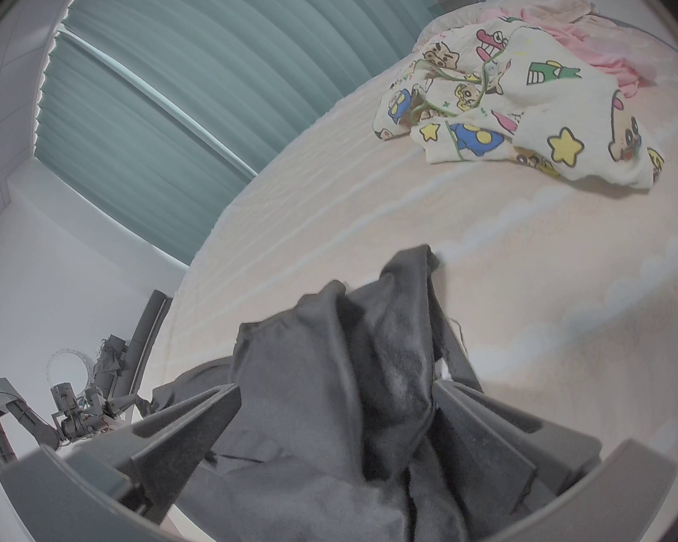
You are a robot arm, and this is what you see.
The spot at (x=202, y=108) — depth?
107.5 centimeters
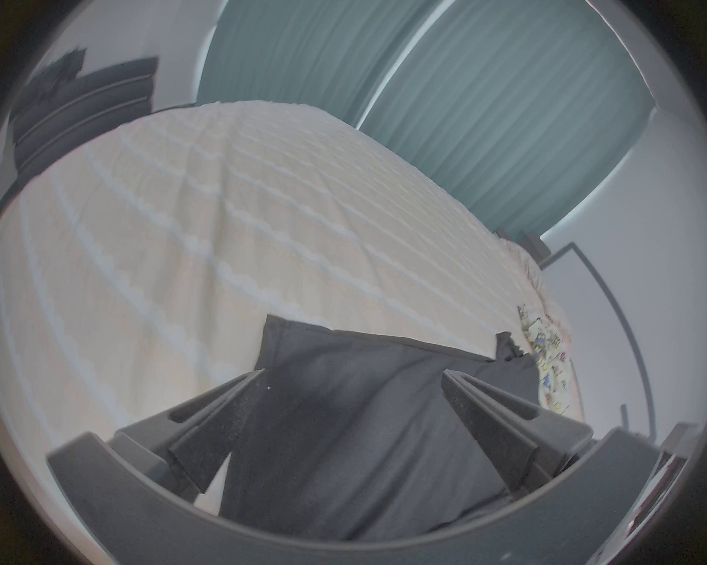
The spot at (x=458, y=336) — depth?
28.3 centimeters
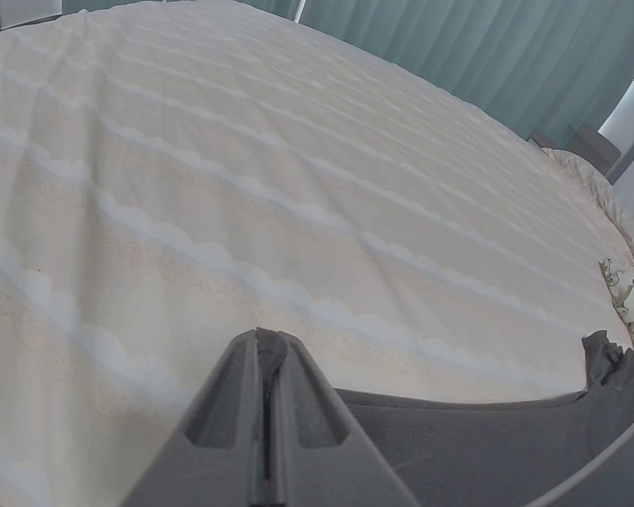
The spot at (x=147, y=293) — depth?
13.7 centimeters
